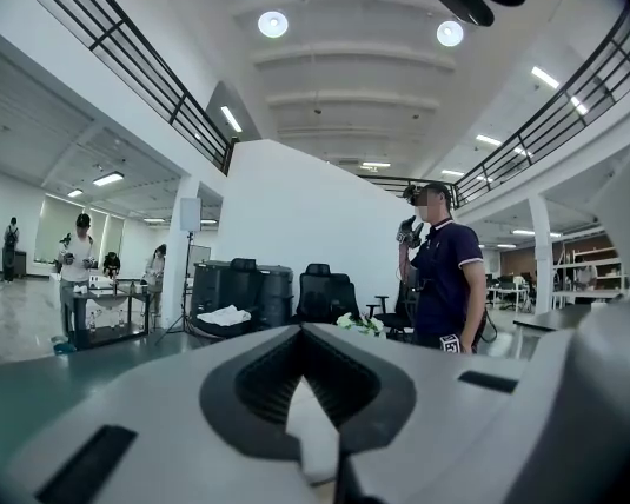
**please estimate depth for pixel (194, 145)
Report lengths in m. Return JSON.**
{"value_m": 2.246}

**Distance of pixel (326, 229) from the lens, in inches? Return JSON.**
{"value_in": 117.8}

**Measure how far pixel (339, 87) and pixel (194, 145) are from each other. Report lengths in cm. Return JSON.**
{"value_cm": 469.6}

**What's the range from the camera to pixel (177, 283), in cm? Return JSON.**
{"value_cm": 218.7}

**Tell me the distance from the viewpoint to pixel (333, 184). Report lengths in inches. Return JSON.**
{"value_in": 121.7}

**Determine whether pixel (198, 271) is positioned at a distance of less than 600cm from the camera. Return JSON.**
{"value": true}

